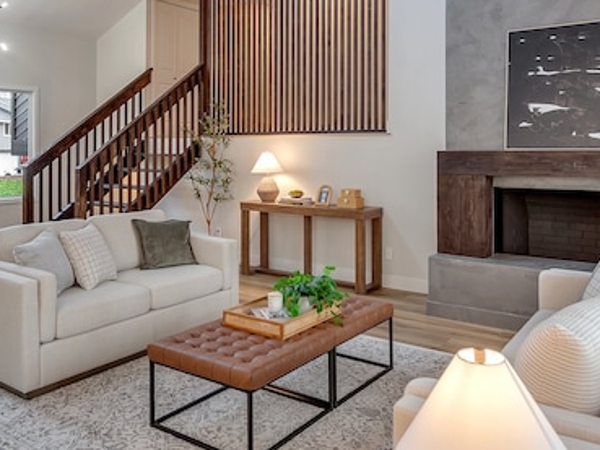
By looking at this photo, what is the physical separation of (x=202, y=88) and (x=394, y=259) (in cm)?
313

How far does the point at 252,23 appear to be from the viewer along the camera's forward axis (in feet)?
20.9

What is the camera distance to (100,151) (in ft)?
18.9

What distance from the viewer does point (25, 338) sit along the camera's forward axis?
129 inches

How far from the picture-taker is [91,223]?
4213 millimetres

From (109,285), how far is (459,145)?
121 inches

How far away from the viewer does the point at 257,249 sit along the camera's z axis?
658 centimetres

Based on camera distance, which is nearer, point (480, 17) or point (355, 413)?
point (355, 413)

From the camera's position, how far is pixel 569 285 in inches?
129

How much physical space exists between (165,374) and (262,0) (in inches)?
169

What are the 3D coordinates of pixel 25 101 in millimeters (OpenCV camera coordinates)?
(-3574, -1622, 7605)

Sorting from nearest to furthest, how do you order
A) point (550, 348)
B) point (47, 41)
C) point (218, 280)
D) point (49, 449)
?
point (550, 348) < point (49, 449) < point (218, 280) < point (47, 41)

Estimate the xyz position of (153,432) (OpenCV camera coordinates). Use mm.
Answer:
(-701, 988, 2974)

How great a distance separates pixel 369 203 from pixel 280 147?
1228 mm

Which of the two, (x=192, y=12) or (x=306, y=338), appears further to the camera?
(x=192, y=12)

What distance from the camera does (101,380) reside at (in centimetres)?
361

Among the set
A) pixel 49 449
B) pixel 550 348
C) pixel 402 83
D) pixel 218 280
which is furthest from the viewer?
pixel 402 83

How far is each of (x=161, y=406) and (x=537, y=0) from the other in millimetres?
4020

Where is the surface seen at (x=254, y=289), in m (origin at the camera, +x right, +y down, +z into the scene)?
(-0.43, 0.61, 5.75)

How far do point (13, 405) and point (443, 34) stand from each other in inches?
167

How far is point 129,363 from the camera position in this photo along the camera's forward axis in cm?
386

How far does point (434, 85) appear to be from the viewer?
204 inches

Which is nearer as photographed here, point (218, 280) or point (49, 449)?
point (49, 449)
